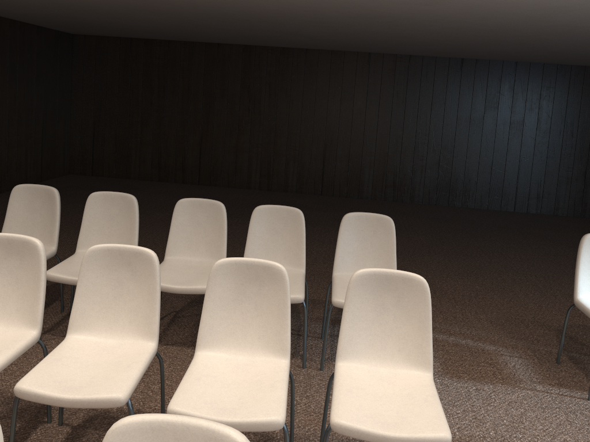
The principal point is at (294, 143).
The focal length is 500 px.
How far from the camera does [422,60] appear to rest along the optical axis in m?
8.31

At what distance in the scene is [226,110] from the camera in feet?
28.3

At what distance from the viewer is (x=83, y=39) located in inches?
344

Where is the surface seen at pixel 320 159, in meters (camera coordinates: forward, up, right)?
(8.57, -0.28, 0.43)

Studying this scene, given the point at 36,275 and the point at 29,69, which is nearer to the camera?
the point at 36,275

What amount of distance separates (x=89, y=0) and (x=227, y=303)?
3.85m

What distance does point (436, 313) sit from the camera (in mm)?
4056

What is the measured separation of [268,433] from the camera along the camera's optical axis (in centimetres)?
249

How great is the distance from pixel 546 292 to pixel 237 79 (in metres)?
5.67

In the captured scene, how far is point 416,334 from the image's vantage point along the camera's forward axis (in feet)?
7.51

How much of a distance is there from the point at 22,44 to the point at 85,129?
1935 mm

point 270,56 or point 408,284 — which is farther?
point 270,56

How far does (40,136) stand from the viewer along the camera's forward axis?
801 centimetres

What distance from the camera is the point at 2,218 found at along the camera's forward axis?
5911mm

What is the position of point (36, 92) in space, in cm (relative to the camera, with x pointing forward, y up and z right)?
(782, 79, -400)

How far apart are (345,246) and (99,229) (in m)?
1.73

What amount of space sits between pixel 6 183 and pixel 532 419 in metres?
7.12

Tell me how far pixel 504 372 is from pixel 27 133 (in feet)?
23.6

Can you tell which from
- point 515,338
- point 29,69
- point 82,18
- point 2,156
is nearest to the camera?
point 515,338

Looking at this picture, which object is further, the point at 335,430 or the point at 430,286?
the point at 430,286

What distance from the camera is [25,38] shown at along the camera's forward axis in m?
7.45

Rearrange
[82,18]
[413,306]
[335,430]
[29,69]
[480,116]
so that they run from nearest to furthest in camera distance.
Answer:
[335,430], [413,306], [82,18], [29,69], [480,116]

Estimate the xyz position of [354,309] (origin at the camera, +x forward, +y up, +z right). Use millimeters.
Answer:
(2315, -763, 271)
